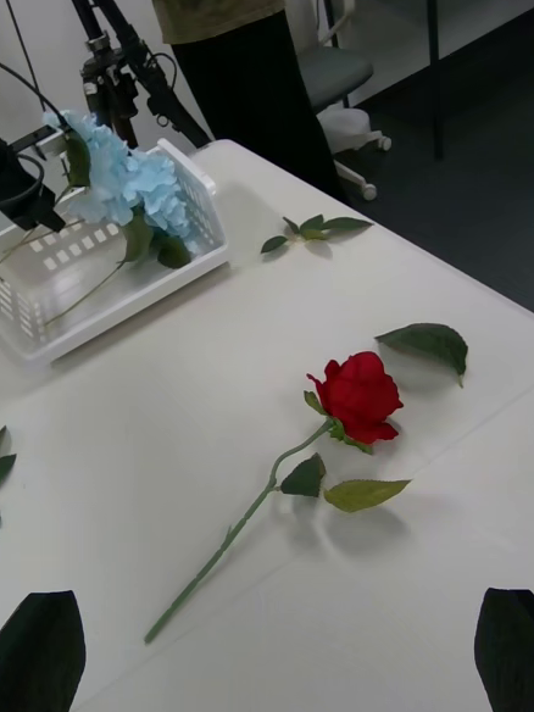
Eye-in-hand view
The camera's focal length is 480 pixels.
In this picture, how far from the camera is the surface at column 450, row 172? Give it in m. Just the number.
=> 2.002
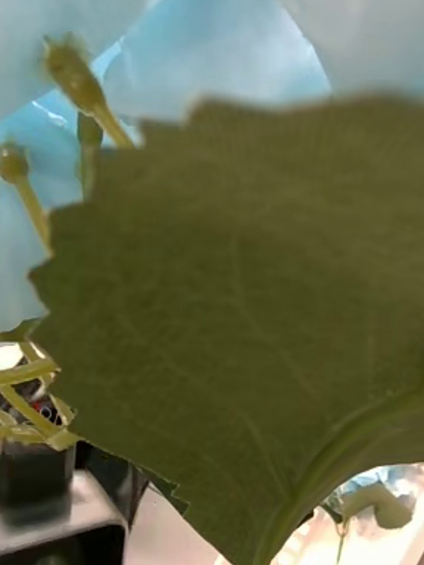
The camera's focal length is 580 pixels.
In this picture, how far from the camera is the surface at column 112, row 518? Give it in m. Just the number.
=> 0.144
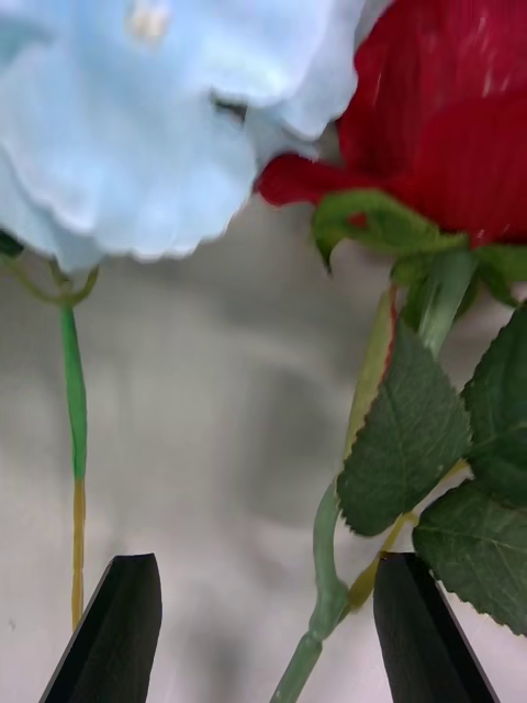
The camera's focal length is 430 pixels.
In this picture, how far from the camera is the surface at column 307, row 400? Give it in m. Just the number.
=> 0.123
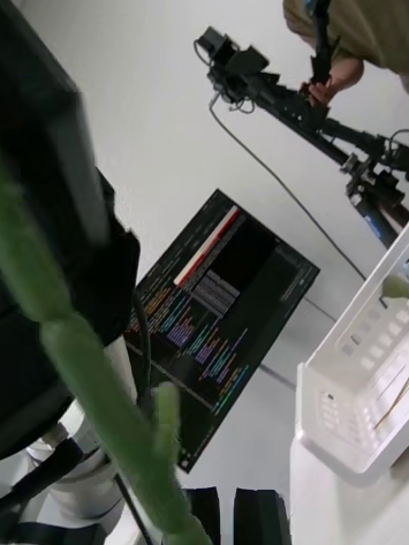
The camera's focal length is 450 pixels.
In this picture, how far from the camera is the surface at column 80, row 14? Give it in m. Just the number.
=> 2.287
